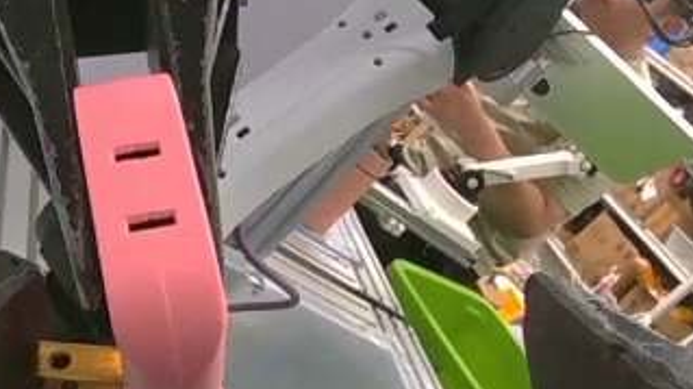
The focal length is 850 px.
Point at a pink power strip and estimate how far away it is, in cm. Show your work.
Location: (164, 285)
Edge pixels: (105, 278), (216, 258)
Size in the image = sqrt((216 - 105)**2 + (278 - 258)**2) = 113 px
Actual size ~ 1.6 cm
Depth = focal length * actual size / size in the image = 850 * 1.6 / 113 = 12.0 cm
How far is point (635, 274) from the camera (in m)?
3.525
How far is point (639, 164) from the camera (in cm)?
103.2
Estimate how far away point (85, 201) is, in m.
0.162
